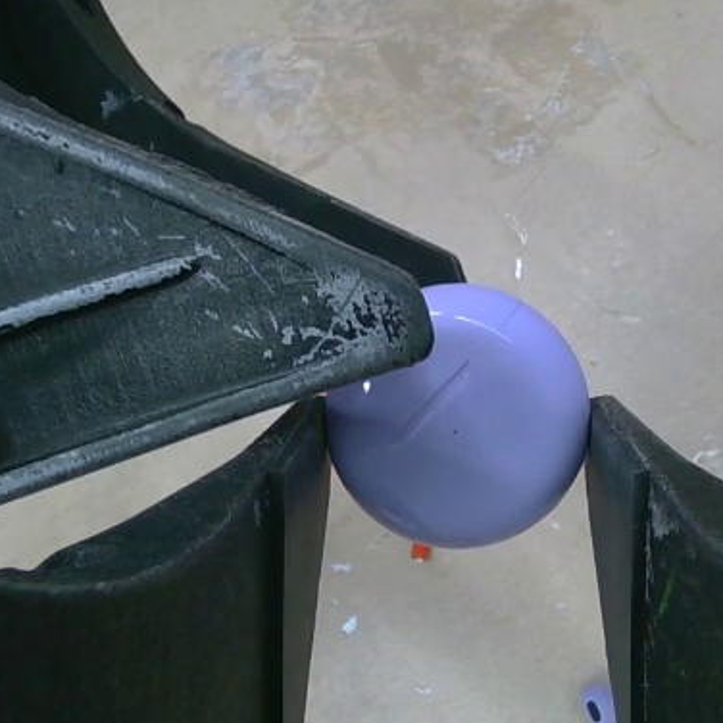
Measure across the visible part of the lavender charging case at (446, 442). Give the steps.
Real size ≈ 4.7 cm
Edges: (376, 519), (554, 327)
Size in the image = √((554 - 376)² + (519 - 327)²) = 262 px
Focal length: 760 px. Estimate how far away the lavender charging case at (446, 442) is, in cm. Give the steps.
Depth = focal length × real size / size in the image = 760 × 4.7 / 262 = 13.6 cm
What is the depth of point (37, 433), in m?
0.114
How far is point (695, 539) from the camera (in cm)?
8.0
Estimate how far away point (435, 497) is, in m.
0.134
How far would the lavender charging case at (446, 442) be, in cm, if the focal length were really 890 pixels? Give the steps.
Depth = focal length × real size / size in the image = 890 × 4.7 / 262 = 16.0 cm
